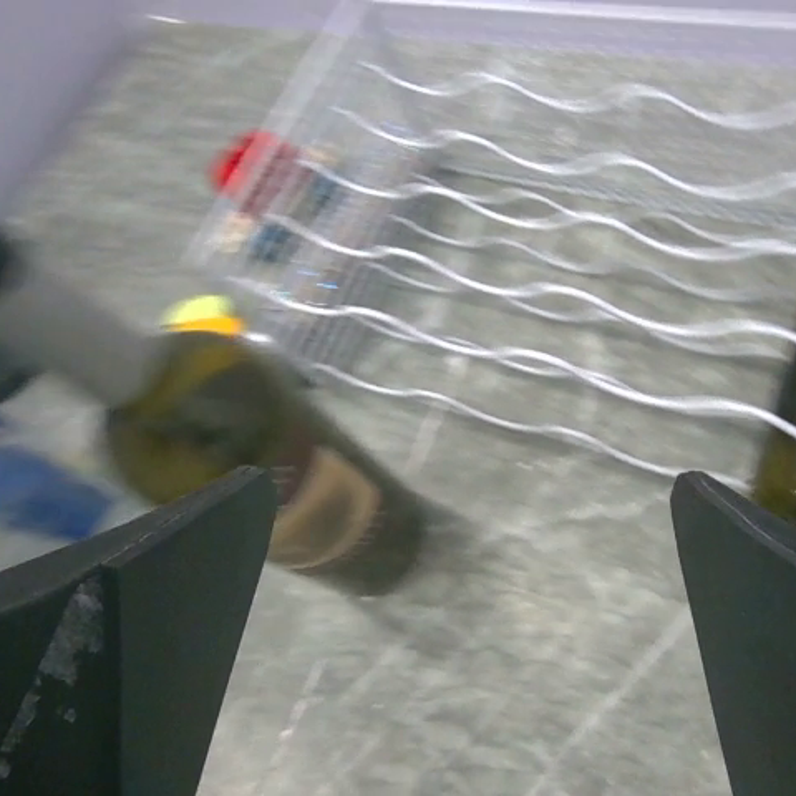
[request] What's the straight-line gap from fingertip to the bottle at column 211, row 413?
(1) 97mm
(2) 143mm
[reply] (2) 143mm
